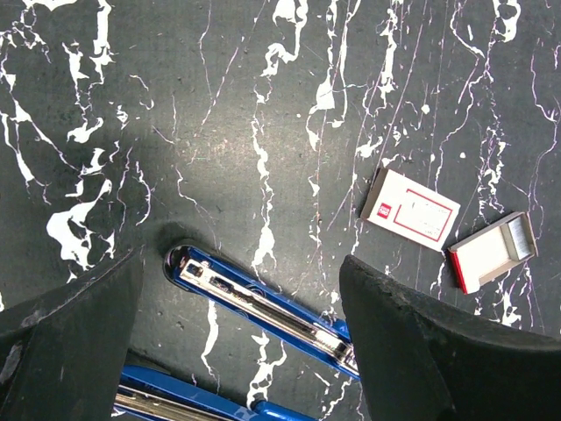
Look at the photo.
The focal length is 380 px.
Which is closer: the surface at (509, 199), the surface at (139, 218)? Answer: The surface at (139, 218)
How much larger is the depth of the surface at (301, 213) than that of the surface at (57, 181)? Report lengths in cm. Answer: 5.2 centimeters
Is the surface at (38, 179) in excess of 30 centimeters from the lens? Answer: No
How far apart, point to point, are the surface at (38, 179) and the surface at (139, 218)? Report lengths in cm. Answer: 6.4 centimeters
